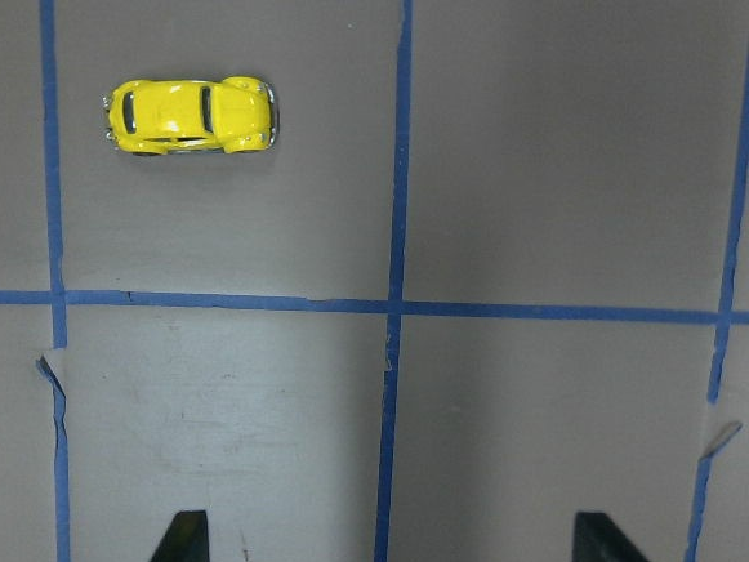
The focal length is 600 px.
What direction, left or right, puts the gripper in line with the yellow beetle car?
Left.
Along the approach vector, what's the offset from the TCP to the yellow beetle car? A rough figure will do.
About 241 mm.
